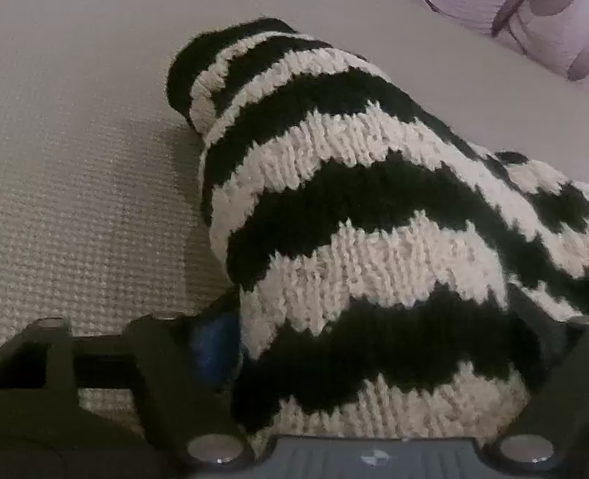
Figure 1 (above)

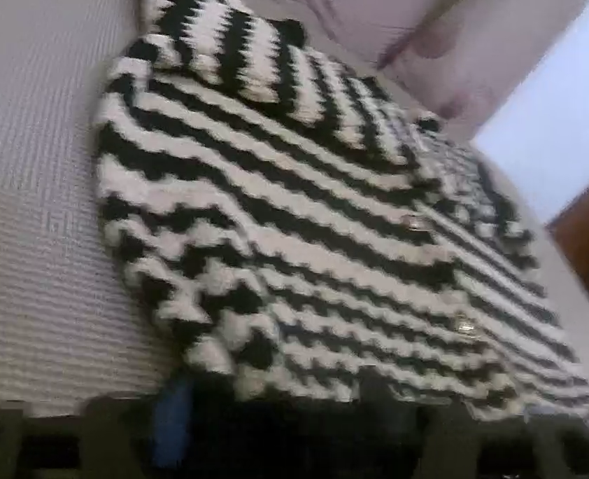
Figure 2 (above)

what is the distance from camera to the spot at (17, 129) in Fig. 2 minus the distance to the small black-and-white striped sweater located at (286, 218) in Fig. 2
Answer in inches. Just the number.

-2.8

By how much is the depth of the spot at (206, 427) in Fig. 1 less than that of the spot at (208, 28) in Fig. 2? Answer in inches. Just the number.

9.9

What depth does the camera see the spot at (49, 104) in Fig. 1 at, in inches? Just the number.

7.6

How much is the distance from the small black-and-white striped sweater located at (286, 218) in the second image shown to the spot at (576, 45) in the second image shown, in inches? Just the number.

32.4

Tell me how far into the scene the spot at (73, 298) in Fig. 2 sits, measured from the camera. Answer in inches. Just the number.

5.6

